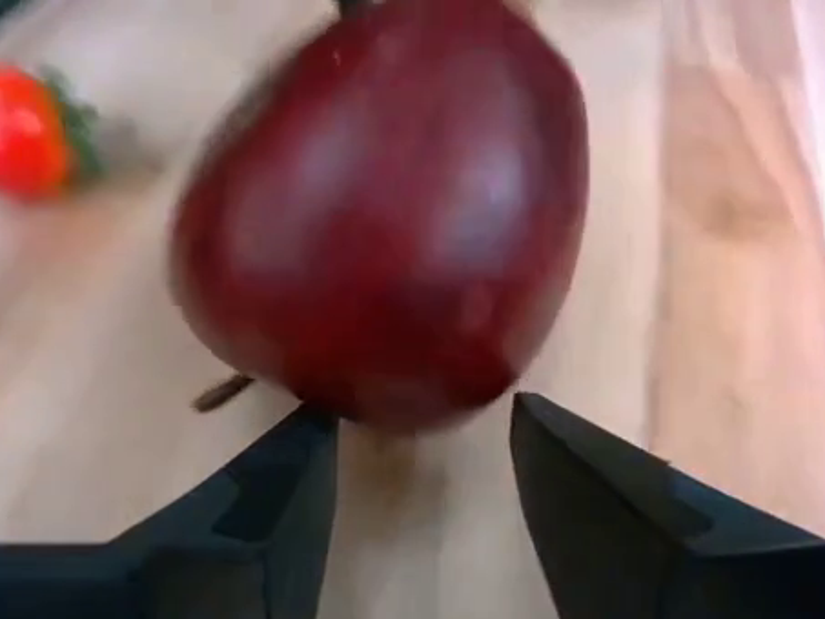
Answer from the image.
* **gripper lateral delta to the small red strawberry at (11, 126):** Left by 10 cm
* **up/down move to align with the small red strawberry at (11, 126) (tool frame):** Up by 5 cm
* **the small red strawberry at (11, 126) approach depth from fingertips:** 6 cm
